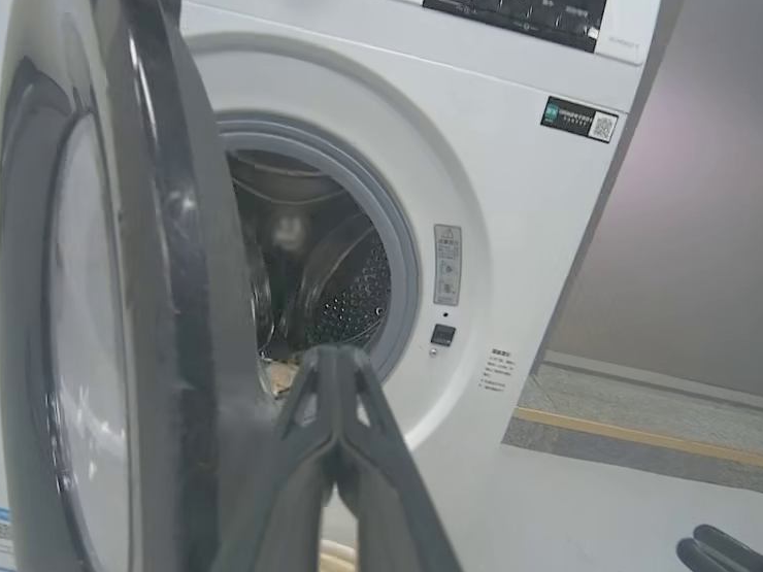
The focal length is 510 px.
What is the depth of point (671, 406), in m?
1.406
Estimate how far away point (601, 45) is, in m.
0.429
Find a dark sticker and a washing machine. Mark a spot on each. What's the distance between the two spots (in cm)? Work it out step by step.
Dark sticker: pixel (571, 118), depth ≈ 44.4 cm
Washing machine: pixel (309, 125), depth ≈ 45.9 cm
Offset across the image ≈ 23.3 cm
Depth offset = 45.9 − 44.4 = 1.5 cm
Total distance = √(offset across the image² + depth offset²) = √(23.3² + 1.5²) = 23.3 cm
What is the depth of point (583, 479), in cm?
118.4
